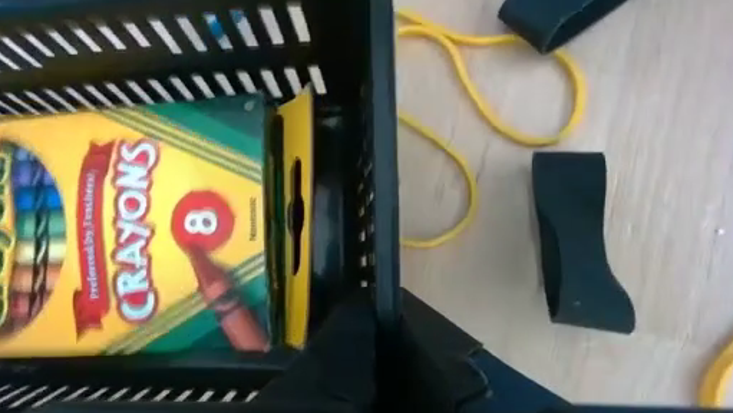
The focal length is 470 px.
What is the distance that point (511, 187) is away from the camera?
0.499ft

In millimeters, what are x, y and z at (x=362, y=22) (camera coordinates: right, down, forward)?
(-1, -43, 112)

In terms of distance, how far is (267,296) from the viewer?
4.89 inches

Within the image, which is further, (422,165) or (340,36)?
(422,165)

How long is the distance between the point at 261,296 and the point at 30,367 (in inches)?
3.56

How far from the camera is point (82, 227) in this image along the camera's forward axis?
125 mm

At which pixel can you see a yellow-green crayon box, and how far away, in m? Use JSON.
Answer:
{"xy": [108, 231], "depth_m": 0.125}

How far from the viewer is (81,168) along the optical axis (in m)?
0.127

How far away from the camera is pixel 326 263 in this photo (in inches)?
5.77

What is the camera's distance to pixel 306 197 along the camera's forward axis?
133 mm

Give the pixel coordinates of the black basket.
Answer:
(359, 181)

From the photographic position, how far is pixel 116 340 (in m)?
0.123

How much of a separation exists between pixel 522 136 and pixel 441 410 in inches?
4.29

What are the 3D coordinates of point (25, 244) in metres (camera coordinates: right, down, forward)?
(-0.098, 0.011, 0.126)

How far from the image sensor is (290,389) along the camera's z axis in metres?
0.060

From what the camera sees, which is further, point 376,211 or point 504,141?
point 504,141

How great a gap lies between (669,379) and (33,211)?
194mm

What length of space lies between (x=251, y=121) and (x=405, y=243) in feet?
0.199
